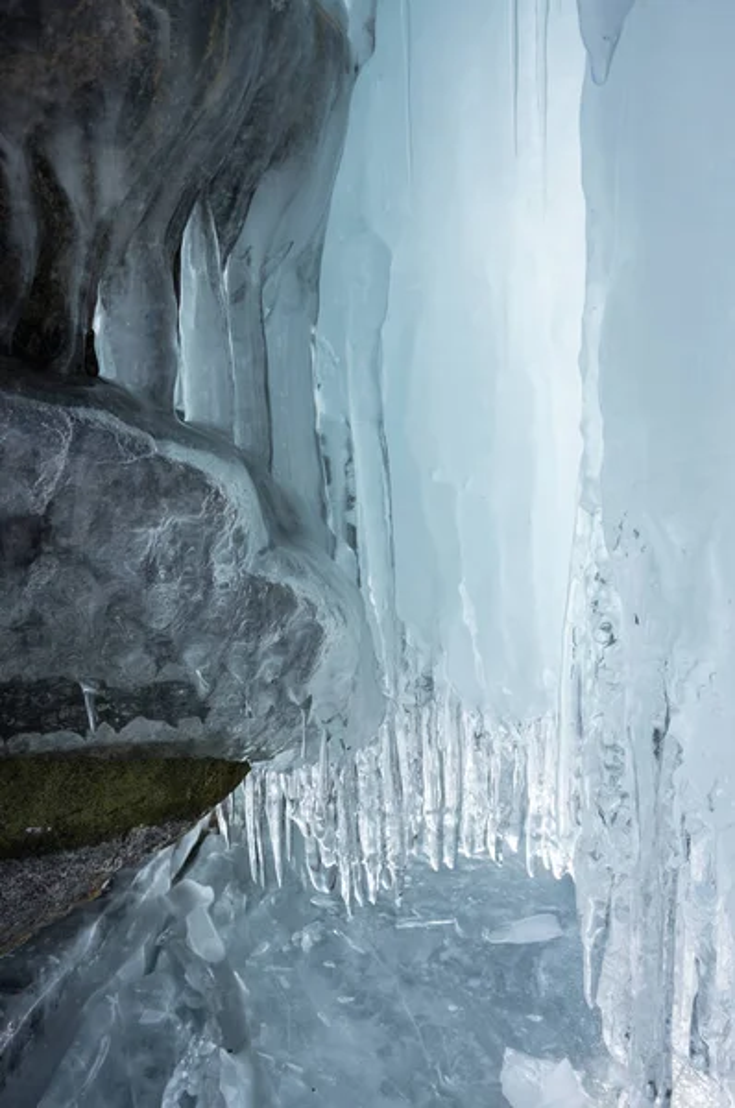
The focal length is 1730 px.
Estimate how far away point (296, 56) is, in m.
4.074
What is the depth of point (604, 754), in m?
4.307
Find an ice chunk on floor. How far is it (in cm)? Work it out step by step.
Location: (542, 1083)
Opposite edges: (501, 1071), (591, 1101)
Span in the image = sqrt((591 - 501)^2 + (1101 - 1071)^2) = 95 px
True span ≈ 27.2 cm
Depth = focal length * true span / span in the image = 1730 * 27.2 / 95 = 495.3 cm
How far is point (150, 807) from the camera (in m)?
4.275
